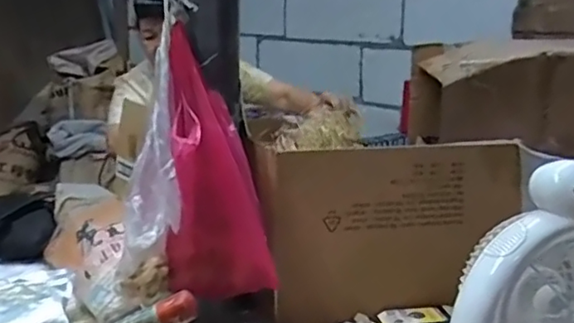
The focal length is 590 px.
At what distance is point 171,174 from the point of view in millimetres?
691

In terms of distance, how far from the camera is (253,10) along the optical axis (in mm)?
2573

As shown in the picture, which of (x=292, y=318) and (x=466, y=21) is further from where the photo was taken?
(x=466, y=21)

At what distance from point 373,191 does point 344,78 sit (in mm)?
1616

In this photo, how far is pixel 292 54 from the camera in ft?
8.28

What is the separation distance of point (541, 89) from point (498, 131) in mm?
147

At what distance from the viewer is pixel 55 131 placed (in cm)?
263.8

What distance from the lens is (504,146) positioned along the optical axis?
0.86 meters

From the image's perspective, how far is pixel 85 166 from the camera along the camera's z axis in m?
2.69

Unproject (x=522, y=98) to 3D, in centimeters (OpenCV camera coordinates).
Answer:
(45.9, -12.2, 116.2)

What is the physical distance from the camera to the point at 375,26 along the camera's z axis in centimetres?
217.4

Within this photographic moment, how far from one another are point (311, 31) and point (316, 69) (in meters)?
0.16

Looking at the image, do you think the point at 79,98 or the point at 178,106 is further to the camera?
the point at 79,98

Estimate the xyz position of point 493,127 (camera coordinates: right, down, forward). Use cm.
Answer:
(43.1, -7.0, 124.0)

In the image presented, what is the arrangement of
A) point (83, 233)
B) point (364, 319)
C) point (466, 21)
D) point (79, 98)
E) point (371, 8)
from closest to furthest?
point (364, 319) < point (83, 233) < point (466, 21) < point (371, 8) < point (79, 98)

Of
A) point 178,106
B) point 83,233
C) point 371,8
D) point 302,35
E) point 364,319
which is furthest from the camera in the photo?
point 302,35

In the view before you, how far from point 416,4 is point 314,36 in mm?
467

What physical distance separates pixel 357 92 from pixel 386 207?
61.82 inches

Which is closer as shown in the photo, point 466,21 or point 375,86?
point 466,21

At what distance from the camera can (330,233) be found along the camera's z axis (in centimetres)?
81.3

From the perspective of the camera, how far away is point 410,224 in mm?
826

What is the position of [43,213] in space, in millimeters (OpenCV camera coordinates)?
(-420, 89, 1026)

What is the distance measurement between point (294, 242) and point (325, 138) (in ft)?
1.68
